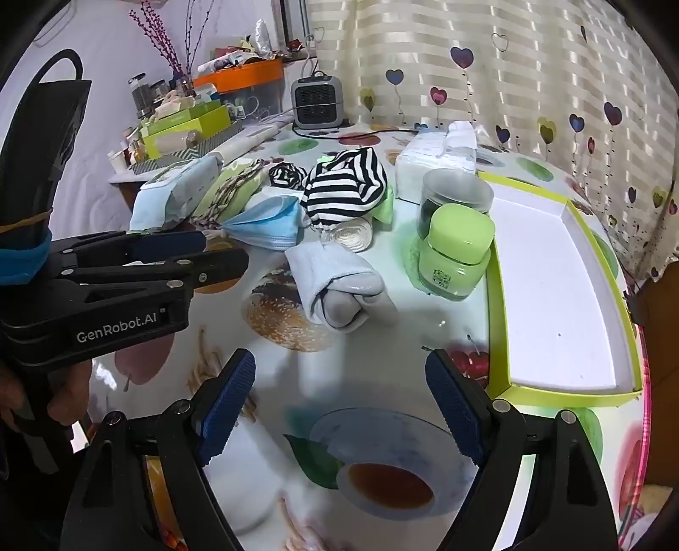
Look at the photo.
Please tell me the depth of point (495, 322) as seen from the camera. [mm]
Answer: 163 millimetres
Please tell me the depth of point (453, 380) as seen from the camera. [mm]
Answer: 85 millimetres
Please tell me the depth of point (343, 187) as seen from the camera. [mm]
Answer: 197 millimetres
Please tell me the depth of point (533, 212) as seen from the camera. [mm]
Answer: 273 millimetres
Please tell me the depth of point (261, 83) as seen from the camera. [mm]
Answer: 607 millimetres
